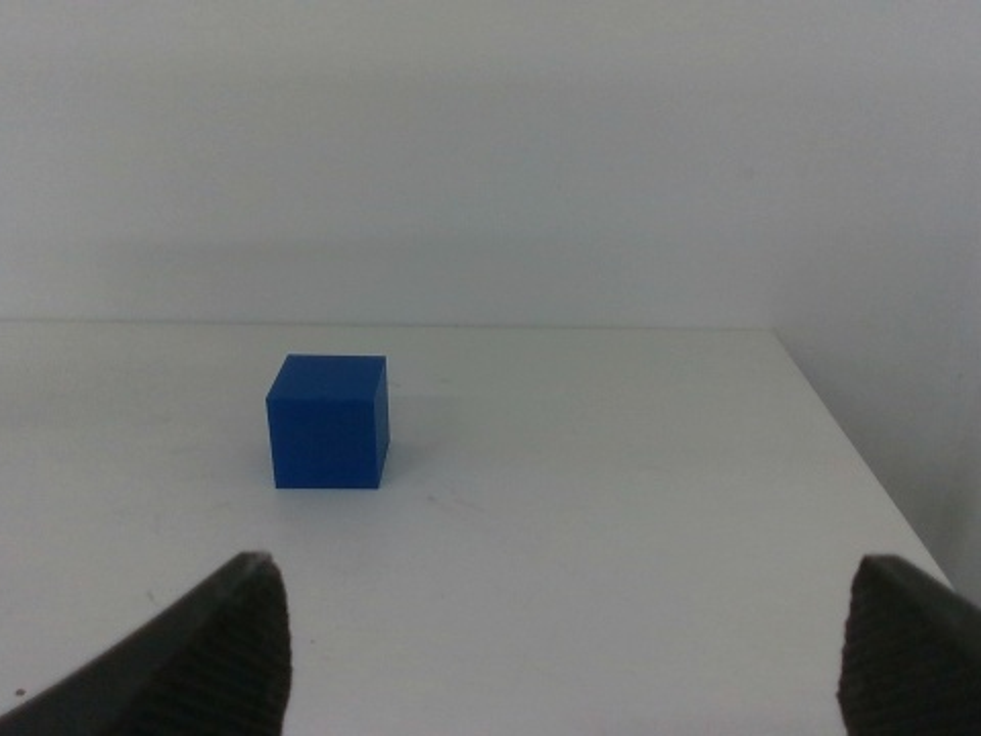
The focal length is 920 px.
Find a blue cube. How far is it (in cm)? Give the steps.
Location: (328, 418)
Edges: (327, 356), (327, 487)
Size in pixels = 487 - 356 = 131 px
Actual size: about 6.7 cm
Depth = focal length * actual size / size in pixels = 920 * 6.7 / 131 = 47.1 cm
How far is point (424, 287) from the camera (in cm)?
65.8
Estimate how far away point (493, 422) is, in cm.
53.9
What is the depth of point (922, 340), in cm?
68.8
